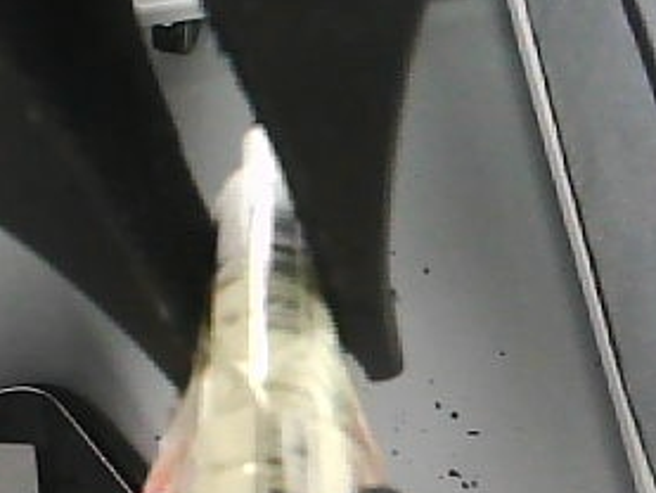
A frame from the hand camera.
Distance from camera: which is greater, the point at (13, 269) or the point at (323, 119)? point at (13, 269)
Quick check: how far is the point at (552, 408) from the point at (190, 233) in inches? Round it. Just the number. 39
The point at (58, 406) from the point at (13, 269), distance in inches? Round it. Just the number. 8
